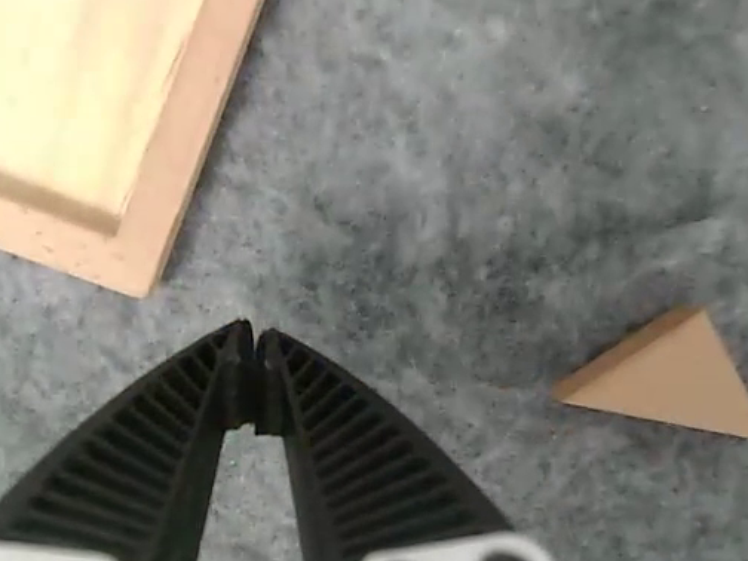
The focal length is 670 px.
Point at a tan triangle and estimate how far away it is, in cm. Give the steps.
Position in the image: (670, 376)
Opposite edges: (657, 420), (679, 308)
Size in pixels = √((679 − 657)² + (420 − 308)²) = 114 px
Physical size ≈ 2.3 cm
Distance from the camera = focal length × physical size ÷ size in pixels = 670 × 2.3 ÷ 114 = 13.5 cm
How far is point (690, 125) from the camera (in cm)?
13.9
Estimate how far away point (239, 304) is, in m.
0.141
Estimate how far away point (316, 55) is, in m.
0.136
